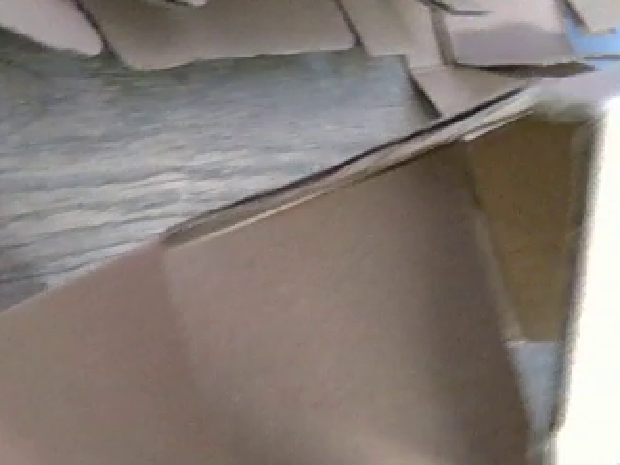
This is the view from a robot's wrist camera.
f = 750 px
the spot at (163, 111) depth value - 14 in
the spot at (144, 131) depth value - 13 in
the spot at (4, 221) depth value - 11 in
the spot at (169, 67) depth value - 14 in
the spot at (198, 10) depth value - 14 in
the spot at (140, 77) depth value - 13 in
